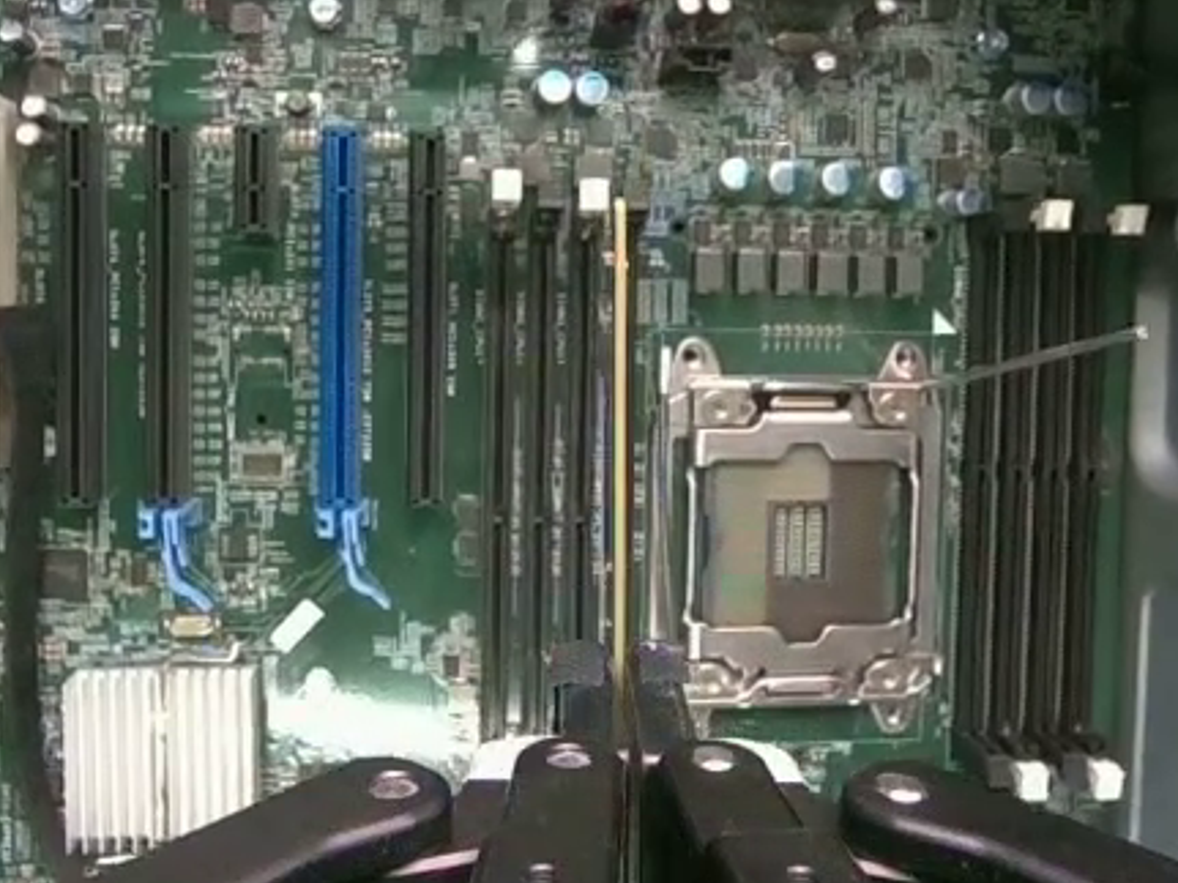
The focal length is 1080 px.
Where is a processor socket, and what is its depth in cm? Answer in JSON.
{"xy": [799, 485], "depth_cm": 27.4}
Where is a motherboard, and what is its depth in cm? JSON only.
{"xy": [507, 307], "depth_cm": 26.5}
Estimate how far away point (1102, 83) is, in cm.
28.2
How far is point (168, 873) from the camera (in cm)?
8.5
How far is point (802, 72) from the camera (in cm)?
27.3
